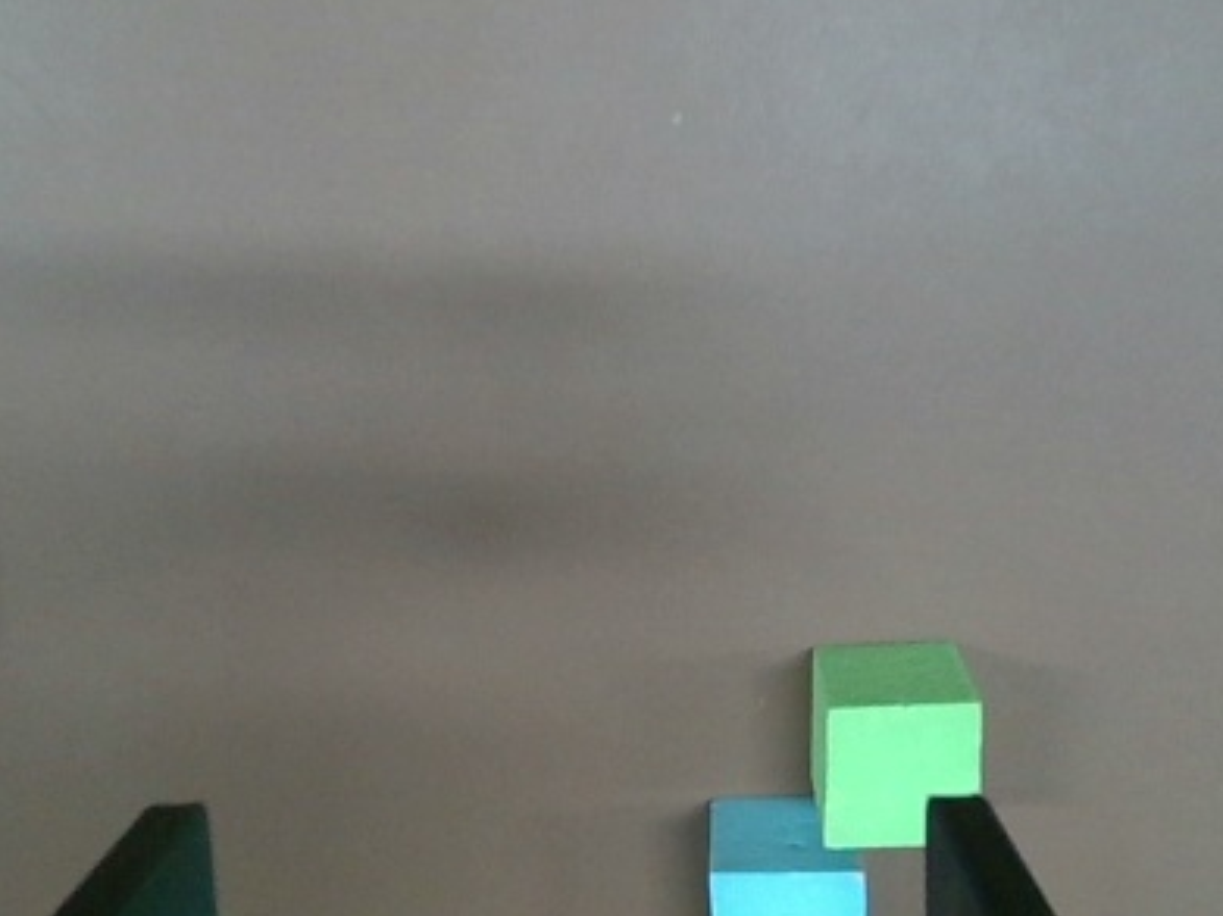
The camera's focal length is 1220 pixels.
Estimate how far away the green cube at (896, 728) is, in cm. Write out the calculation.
Actual size ≈ 7.8 cm
Edge pixels: (896, 645), (896, 845)
Size in the image = 845 - 645 = 200 px
Distance from the camera = focal length * actual size / size in the image = 1220 * 7.8 / 200 = 47.6 cm
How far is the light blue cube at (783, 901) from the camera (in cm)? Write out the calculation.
Actual size ≈ 6.1 cm
Edge pixels: (711, 901), (864, 901)
Size in the image = 864 - 711 = 153 px
Distance from the camera = focal length * actual size / size in the image = 1220 * 6.1 / 153 = 48.6 cm
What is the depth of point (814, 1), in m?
0.471
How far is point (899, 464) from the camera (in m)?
0.500
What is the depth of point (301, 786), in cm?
54.0
